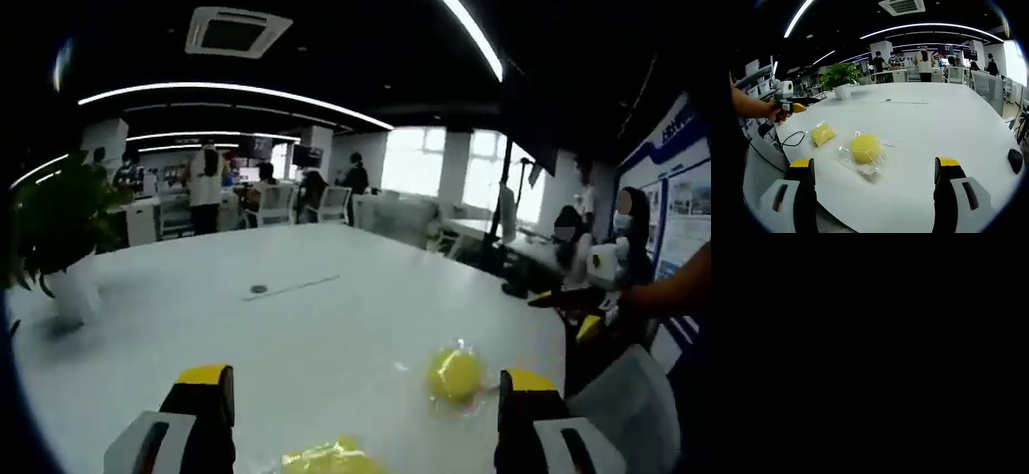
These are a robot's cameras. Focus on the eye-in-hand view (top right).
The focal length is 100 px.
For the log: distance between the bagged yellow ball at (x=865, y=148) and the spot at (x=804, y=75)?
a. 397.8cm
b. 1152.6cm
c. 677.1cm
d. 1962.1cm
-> c. 677.1cm
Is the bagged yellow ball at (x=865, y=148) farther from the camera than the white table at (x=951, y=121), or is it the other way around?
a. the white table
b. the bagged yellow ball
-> a. the white table
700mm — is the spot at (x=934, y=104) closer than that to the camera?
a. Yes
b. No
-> a. Yes
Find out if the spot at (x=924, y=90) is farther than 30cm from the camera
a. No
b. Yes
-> b. Yes
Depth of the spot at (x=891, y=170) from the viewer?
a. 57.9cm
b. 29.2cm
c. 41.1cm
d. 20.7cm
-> d. 20.7cm
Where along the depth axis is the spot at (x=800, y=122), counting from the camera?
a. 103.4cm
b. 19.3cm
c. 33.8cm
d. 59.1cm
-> d. 59.1cm
